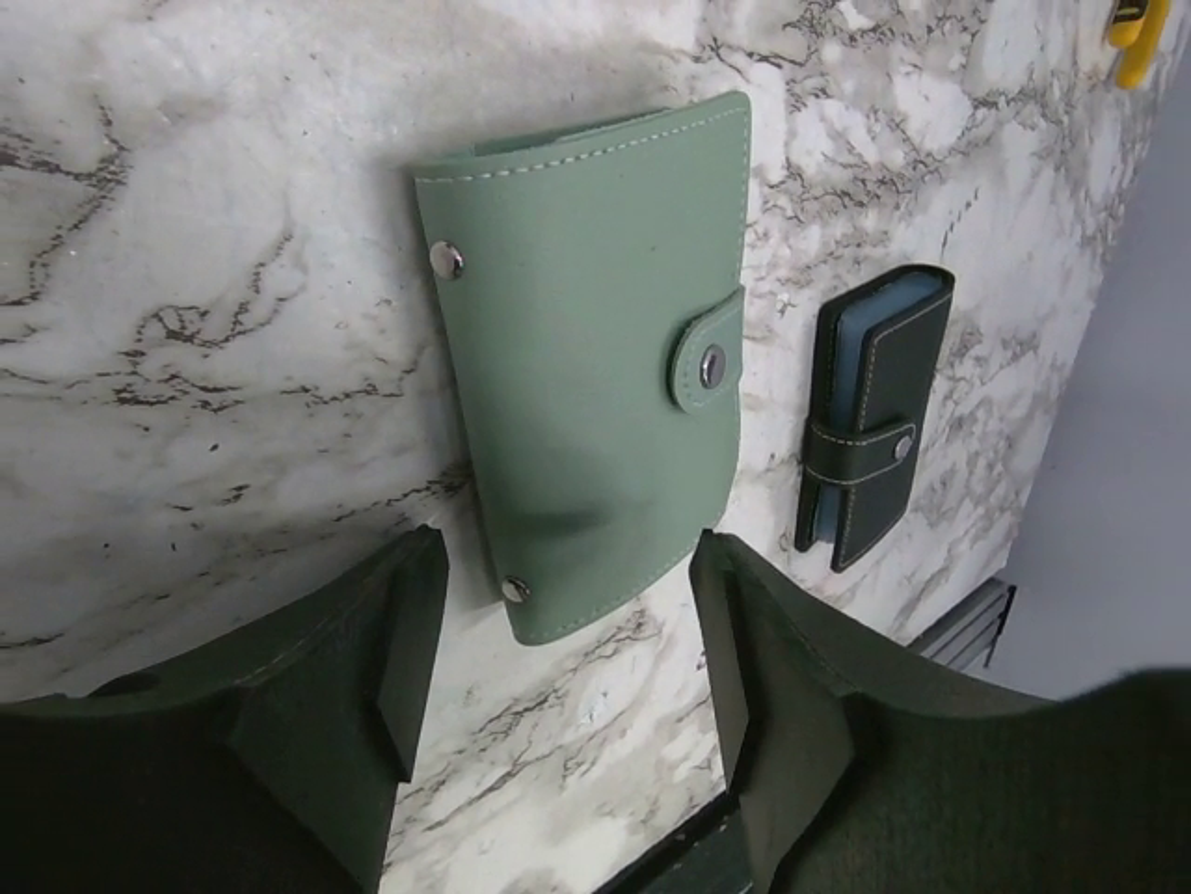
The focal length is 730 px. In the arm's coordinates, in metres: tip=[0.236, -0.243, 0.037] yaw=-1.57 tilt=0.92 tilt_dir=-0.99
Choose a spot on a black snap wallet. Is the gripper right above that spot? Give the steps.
Black snap wallet: pixel (879, 339)
Where the gripper would land: (551, 539)
Error right in the image ≈ 0.146 m
Error up in the image ≈ 0.015 m
Image right, in the arm's axes = (cos(yaw), sin(yaw)) = (cos(-1.57), sin(-1.57)) = (0.001, -1.000)
Image up, in the arm's axes = (-sin(yaw), cos(yaw)) = (1.000, 0.001)
Move = error right × image right + error up × image up = 0.146 × (0.001, -1.000) + 0.015 × (1.000, 0.001) = (0.015, -0.146) m
Goal = tip + move = (0.236, -0.243) + (0.015, -0.146) = (0.251, -0.389) m
Length of the move = √(0.015² + (-0.146)²) = 0.147 m
Lined up (within 0.02 m)? 0.147 ≥ 0.02, so no
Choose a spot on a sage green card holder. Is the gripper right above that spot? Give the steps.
Sage green card holder: pixel (585, 246)
Where the gripper would land: (551, 539)
Error right in the image ≈ 0.005 m
Error up in the image ≈ 0.060 m
Image right, in the arm's axes = (cos(yaw), sin(yaw)) = (cos(-1.57), sin(-1.57)) = (0.001, -1.000)
Image up, in the arm's axes = (-sin(yaw), cos(yaw)) = (1.000, 0.001)
Move = error right × image right + error up × image up = 0.005 × (0.001, -1.000) + 0.060 × (1.000, 0.001) = (0.060, -0.005) m
Goal = tip + move = (0.236, -0.243) + (0.060, -0.005) = (0.296, -0.248) m
Length of the move = √(0.060² + (-0.005)²) = 0.060 m
Lined up (within 0.02 m)? 0.060 ≥ 0.02, so no
